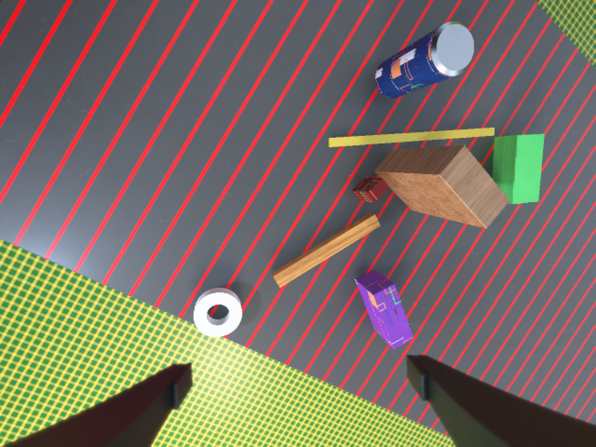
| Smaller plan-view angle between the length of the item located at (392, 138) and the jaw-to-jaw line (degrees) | 2 |
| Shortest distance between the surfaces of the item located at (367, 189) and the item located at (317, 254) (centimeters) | 3 |
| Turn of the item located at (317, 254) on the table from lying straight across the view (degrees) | 29 |
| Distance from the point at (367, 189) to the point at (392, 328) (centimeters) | 20 |
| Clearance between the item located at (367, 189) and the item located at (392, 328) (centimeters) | 12 |
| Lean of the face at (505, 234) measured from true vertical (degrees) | 90 |
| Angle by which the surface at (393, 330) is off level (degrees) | 1 |
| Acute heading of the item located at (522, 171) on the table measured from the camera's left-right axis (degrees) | 87 |
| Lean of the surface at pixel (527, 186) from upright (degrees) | 90 |
